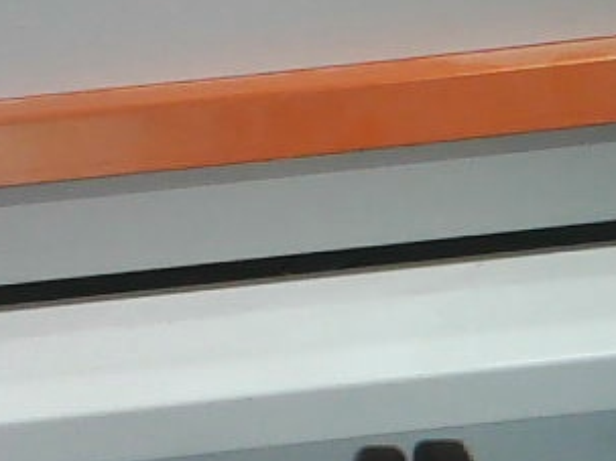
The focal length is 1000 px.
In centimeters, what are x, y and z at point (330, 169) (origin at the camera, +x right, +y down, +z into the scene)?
(0.7, -1.9, 31.6)

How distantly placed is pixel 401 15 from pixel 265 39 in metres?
0.04

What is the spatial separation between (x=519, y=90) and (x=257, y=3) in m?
0.08

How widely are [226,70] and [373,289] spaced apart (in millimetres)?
83

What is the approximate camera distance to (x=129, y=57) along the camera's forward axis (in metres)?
0.32

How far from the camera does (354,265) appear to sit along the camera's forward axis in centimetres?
34.5

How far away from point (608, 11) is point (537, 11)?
0.02 meters

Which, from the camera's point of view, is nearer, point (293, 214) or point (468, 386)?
point (468, 386)

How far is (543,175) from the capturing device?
0.32 metres

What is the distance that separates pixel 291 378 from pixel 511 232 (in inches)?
3.85

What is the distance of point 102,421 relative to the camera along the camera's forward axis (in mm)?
296

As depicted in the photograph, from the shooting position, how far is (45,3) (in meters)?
0.31

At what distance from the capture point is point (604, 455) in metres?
0.30

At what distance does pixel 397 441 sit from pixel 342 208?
0.08m

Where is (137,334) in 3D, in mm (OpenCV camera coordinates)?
(-54, 33, 323)

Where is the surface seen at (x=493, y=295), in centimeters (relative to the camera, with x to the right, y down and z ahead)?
(5.8, 2.1, 31.0)

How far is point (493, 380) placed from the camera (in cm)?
28.3

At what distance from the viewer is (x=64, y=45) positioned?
315 mm

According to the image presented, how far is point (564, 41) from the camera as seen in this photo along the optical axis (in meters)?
0.31

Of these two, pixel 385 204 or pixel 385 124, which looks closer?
pixel 385 124
